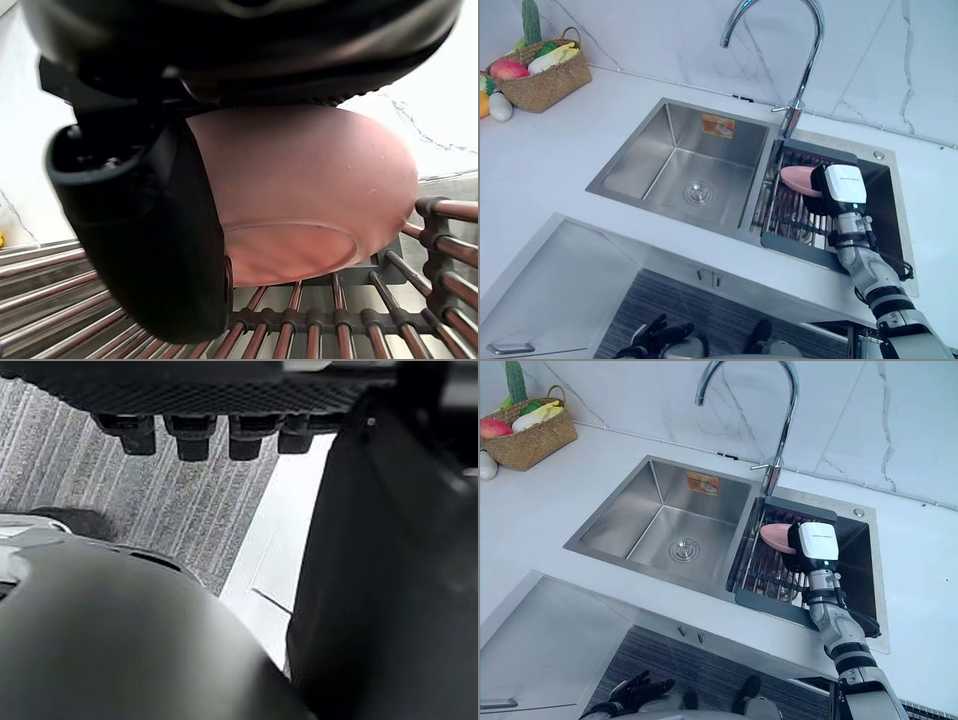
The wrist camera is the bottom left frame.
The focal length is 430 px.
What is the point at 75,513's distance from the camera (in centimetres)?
57.2

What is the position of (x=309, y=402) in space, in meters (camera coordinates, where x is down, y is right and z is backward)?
(-0.026, 0.013, -0.079)

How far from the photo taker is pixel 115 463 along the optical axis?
0.577 meters

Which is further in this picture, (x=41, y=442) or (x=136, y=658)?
(x=41, y=442)

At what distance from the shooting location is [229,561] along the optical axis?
0.656m

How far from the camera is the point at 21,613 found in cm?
8.1

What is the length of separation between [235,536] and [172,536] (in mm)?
97

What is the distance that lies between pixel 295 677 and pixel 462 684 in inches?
1.11

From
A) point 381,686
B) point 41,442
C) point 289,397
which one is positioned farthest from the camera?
point 41,442

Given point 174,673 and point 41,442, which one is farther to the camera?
point 41,442

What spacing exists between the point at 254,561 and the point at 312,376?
0.538 meters

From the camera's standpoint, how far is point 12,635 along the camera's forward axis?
74mm

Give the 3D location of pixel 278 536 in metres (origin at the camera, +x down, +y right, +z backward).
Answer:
(-0.006, 0.052, -0.567)

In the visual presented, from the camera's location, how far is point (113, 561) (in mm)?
109

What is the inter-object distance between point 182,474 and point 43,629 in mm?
546

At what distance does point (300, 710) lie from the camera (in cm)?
7.1

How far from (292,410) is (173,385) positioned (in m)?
0.024

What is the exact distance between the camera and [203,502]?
2.055 feet

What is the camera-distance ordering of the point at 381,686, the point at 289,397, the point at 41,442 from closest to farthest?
1. the point at 381,686
2. the point at 289,397
3. the point at 41,442

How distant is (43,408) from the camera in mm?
536

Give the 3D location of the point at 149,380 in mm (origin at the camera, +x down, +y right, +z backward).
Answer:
(-26, -15, -69)

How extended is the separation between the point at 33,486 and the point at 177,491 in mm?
196
